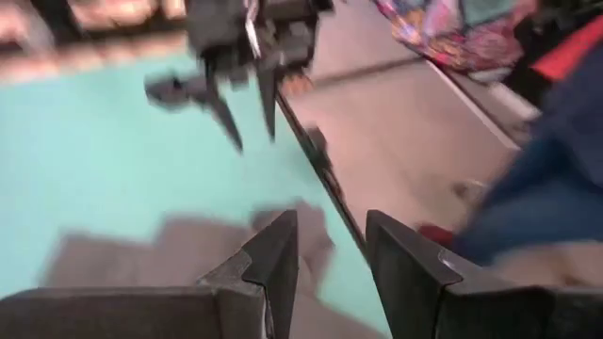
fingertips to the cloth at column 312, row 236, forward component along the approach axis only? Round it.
33 cm ahead.
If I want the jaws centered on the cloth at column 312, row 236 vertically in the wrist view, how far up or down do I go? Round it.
I'd say 21 cm down.
